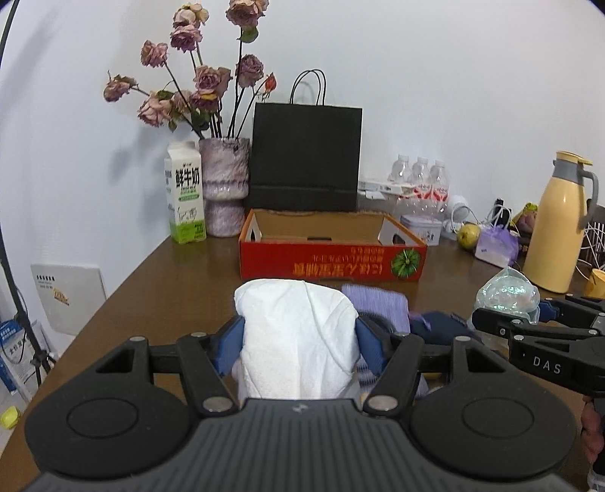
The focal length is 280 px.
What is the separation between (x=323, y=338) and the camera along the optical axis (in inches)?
5.35

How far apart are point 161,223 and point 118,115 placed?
0.368 metres

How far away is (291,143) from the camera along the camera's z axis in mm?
618

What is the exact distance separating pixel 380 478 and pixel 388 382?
3.4 cm

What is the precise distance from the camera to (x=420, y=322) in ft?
1.058

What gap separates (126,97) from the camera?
0.621m

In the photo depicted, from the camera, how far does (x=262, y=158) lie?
626 mm

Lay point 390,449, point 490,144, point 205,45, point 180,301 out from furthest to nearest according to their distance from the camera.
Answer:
point 490,144, point 205,45, point 180,301, point 390,449

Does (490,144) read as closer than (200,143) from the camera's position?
No

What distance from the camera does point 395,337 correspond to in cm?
10.5

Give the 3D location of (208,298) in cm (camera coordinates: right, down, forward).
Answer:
(-14.1, 7.0, 41.0)

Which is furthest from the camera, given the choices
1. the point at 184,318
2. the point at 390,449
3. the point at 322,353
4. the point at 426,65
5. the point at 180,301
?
the point at 426,65

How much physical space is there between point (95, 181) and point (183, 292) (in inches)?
24.10

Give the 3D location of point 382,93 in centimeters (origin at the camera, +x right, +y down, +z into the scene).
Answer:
(22.8, -44.5, 67.9)

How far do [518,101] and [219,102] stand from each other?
0.997 m

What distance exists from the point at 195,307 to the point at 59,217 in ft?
2.642

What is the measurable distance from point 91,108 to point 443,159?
1.116m

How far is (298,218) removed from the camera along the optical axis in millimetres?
666

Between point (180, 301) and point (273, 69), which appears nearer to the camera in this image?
point (180, 301)

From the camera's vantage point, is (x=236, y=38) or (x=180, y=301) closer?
(x=180, y=301)

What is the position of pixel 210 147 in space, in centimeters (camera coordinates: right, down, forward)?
(-20.6, -24.0, 59.0)

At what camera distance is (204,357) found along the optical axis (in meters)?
0.084

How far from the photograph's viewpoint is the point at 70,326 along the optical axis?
2.839 ft
